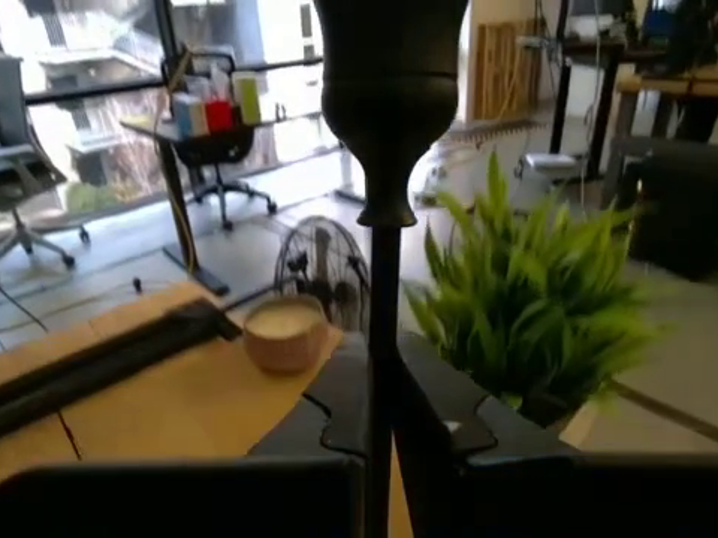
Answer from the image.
> What's the 3D distance pixel <21, 54> to the cup at <392, 60>? No need to be exact.
Close to 3.8 m.
> Checking: how far is pixel <302, 271> from my camera right now? No need to be exact.
1.8 m.
> At what distance from the camera does pixel <261, 248> appear? No need to be exact.
It's roughly 3.0 m from the lens.
> I want to know how far pixel <202, 26> is from the camera. No need to be exact.
The depth is 3.5 m.
> Is it the cup at <392, 60> or pixel <21, 54> that's closer to the camera?
The closer one is the cup at <392, 60>.
> Figure out whether pixel <666, 79> or pixel <578, 196> is nearer the camera.
Pixel <666, 79> is nearer.
